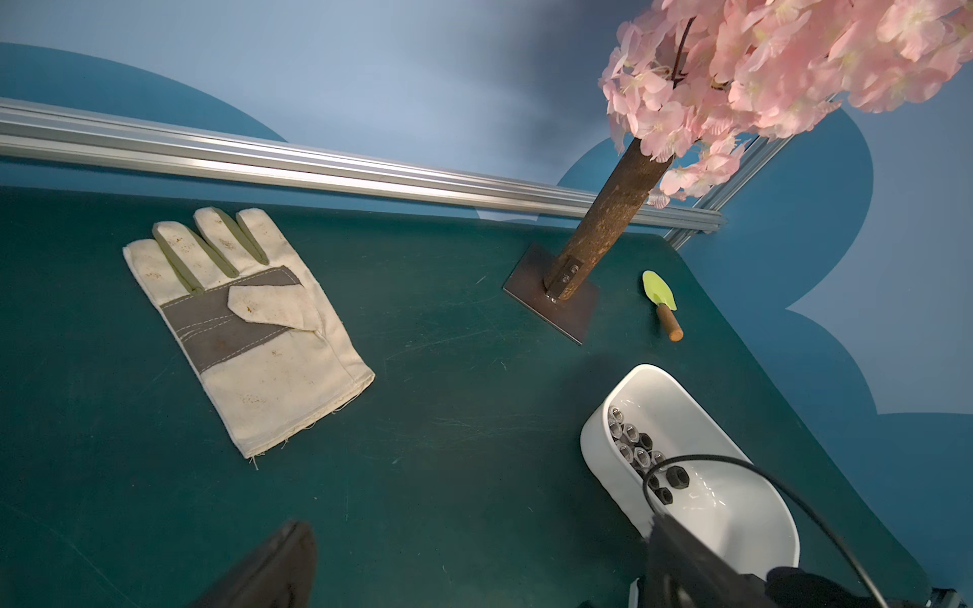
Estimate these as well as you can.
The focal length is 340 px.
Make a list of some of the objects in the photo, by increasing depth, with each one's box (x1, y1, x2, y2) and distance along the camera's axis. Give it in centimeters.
pink artificial blossom tree: [600, 0, 973, 208], 28.4 cm
white work glove: [123, 208, 375, 459], 32.3 cm
white plastic bin: [580, 365, 800, 578], 42.5 cm
green toy trowel: [642, 271, 684, 342], 62.2 cm

